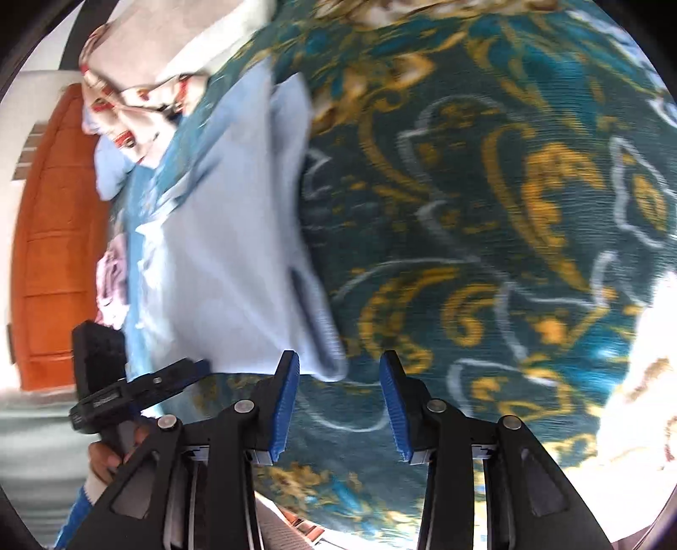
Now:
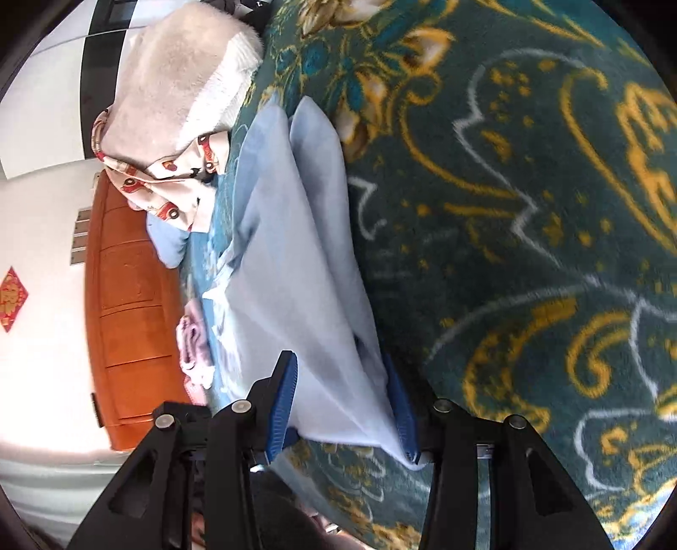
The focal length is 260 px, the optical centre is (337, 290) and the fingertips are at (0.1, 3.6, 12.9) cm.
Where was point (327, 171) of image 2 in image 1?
[292, 138]
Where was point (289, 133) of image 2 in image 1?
[271, 98]
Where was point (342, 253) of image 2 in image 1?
[289, 205]
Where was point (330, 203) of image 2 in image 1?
[288, 164]
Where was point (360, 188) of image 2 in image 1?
[314, 159]
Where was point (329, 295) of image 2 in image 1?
[275, 238]
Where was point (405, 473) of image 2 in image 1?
[305, 404]
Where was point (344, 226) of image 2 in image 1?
[294, 184]
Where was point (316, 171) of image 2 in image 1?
[283, 135]
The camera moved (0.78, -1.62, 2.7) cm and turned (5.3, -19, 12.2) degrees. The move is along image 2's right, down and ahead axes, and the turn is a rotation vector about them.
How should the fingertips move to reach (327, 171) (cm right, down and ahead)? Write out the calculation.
Same point in image 1: (292, 138)
Lens distortion: too large to triangulate
Estimated depth ≈ 12.6 cm
Right of the camera ≈ -0.5 cm
Down from the camera ≈ -6.2 cm
From the fingertips = (right, down, depth) - fingertips = (-0.5, -6.2, 12.6) - (0.1, 3.6, 12.9) = (-0.6, -9.8, -0.3) cm
Is that point where the fingertips would close? no
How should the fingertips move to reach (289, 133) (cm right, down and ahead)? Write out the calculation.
Same point in image 1: (271, 98)
Lens distortion: too large to triangulate
Estimated depth ≈ 13.8 cm
Right of the camera ≈ -2.9 cm
Down from the camera ≈ -9.7 cm
From the fingertips = (right, down, depth) - fingertips = (-2.9, -9.7, 13.8) - (0.1, 3.6, 12.9) = (-3.0, -13.3, 0.9) cm
Is that point where the fingertips would close? no
